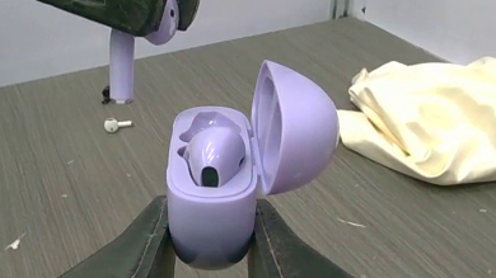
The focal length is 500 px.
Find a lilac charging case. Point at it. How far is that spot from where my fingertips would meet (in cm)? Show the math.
Where the fingertips would meet: pixel (210, 207), depth ≈ 14.9 cm
Lilac charging case: pixel (289, 145), depth ≈ 10.2 cm
Forward = object depth - fingertip depth = 10.2 - 14.9 = -4.7 cm
Right of the fingertips ≈ 1.7 cm
Down from the fingertips ≈ -1.8 cm
Total distance = sqrt(forward^2 + right^2 + down^2) = sqrt((-4.7)^2 + 1.7^2 + (-1.8)^2) = 5.3 cm
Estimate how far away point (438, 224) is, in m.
0.435
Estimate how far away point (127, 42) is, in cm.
12.8
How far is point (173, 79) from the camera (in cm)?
67.6
